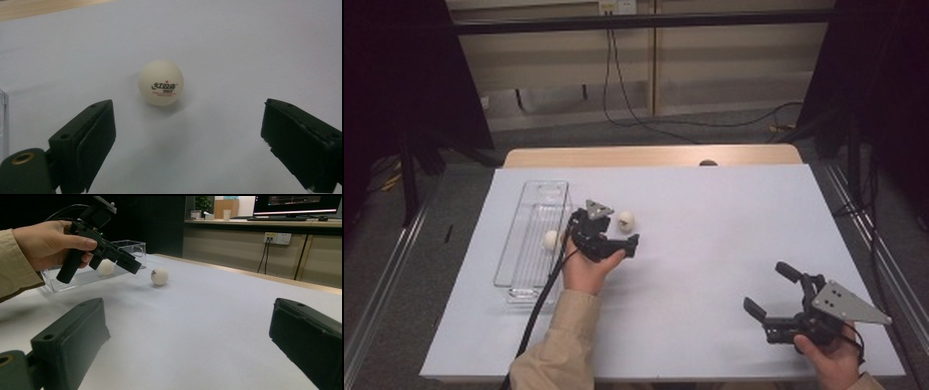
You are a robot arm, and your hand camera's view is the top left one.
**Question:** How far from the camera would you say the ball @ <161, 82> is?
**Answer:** 136 mm

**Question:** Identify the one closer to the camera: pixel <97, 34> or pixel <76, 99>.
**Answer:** pixel <76, 99>

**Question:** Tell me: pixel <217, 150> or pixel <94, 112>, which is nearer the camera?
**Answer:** pixel <94, 112>

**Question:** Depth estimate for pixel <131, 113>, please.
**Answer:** 158 mm

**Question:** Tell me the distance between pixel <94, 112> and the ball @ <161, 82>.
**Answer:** 64 mm

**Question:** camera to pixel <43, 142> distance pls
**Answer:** 138 mm

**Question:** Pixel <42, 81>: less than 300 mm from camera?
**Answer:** yes

